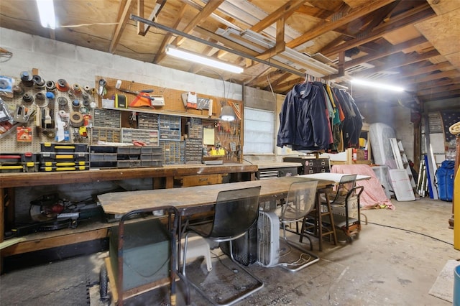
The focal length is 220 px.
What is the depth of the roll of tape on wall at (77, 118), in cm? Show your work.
Edges: (76, 111), (76, 127)
Physical size ≈ 22.5 cm
Apparent size = 127 - 111 = 16 px
Distance from the camera = focal length * physical size / apparent size = 220 * 22.5 / 16 = 309.4 cm
